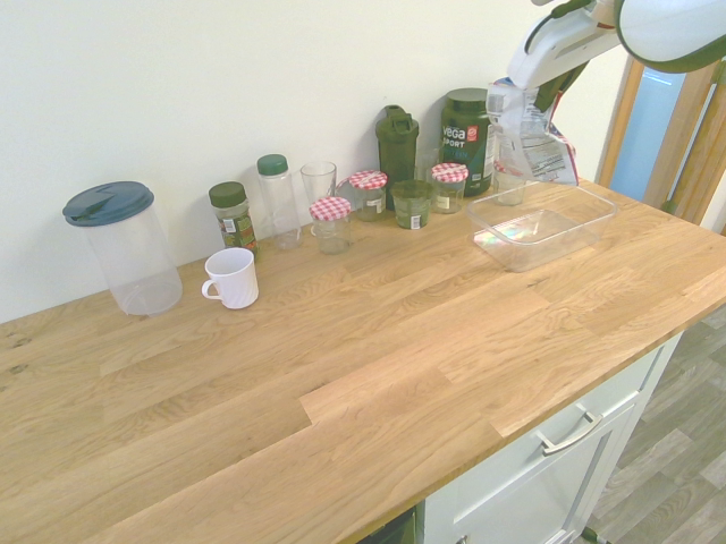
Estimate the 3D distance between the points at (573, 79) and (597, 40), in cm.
7.9
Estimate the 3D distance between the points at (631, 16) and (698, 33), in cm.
4.8
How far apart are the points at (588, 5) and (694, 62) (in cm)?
16.1
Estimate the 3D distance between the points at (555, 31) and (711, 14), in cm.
17.1
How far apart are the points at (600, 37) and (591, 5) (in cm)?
6.5
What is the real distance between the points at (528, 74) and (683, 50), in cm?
17.9
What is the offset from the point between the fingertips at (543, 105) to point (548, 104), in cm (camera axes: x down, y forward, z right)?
0.8, -2.5, -0.4
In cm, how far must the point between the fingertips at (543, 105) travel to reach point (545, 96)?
2.9
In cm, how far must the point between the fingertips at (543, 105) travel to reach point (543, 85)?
4.4
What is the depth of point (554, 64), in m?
0.48
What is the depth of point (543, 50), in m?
0.46
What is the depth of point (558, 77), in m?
0.55
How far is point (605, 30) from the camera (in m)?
0.47
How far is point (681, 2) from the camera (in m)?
0.30
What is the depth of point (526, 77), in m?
0.49
